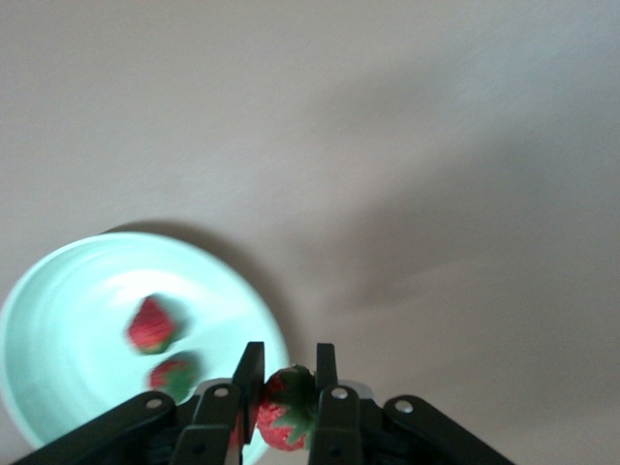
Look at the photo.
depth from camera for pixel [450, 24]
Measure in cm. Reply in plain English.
Looking through the camera, pixel [450, 24] is about 22.3 centimetres away.
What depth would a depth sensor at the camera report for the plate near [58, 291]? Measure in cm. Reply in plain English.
Measured from the camera, the plate near [58, 291] is 25.7 centimetres away.
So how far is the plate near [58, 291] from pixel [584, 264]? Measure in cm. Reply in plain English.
The distance separating the plate near [58, 291] and pixel [584, 264] is roughly 35.7 centimetres.
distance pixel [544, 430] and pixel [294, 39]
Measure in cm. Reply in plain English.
The real-world distance between pixel [544, 430] and pixel [294, 39] is approximately 32.4 centimetres.
